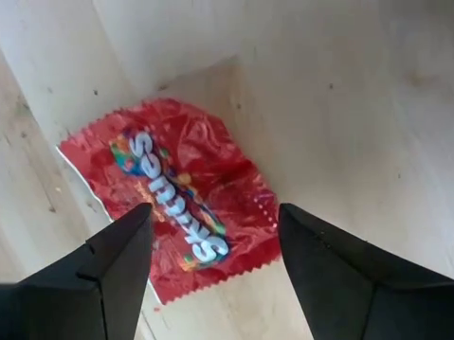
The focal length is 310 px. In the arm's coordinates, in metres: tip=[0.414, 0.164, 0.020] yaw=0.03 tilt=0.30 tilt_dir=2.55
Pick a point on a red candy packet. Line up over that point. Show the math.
Red candy packet: at (168, 198)
Going straight down, the gripper lands at: (228, 212)
Error right in the image ≈ -0.023 m
Error up in the image ≈ 0.005 m
Image right, in the arm's axes = (cos(yaw), sin(yaw)) = (cos(0.03), sin(0.03)) = (1.000, 0.030)
Image up, in the arm's axes = (-sin(yaw), cos(yaw)) = (-0.030, 1.000)
Move = error right * image right + error up * image up = -0.023 * (1.000, 0.030) + 0.005 * (-0.030, 1.000) = (-0.023, 0.004) m
New position = tip + move = (0.414, 0.164) + (-0.023, 0.004) = (0.391, 0.168) m
Length of the move = sqrt((-0.023)^2 + 0.004^2) = 0.023 m
Lined up before moving (within 0.02 m)? 0.023 >= 0.02, so no
